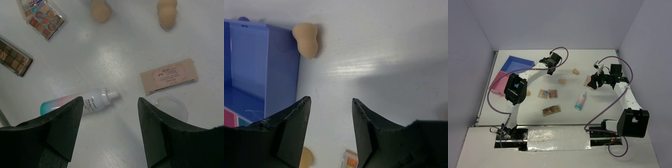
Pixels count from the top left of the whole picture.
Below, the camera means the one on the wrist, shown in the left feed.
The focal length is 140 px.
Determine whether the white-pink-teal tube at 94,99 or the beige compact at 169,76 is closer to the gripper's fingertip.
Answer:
The white-pink-teal tube
